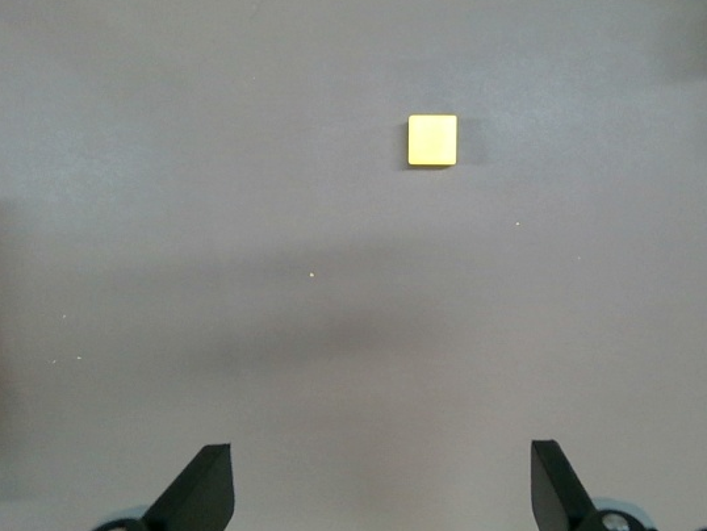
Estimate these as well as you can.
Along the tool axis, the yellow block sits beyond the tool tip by 15 inches.
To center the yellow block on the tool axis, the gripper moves 1 inch to the right and 6 inches up.
